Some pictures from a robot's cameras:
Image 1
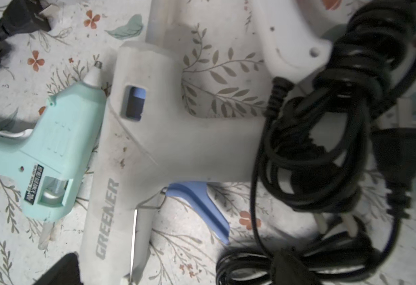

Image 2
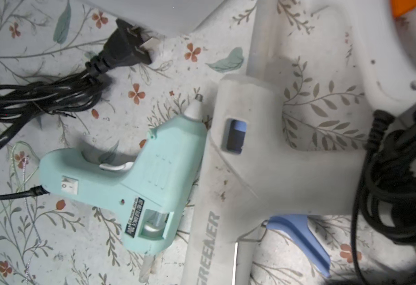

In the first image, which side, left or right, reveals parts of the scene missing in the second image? right
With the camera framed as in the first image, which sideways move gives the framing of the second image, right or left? left
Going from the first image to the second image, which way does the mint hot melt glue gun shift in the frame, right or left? right
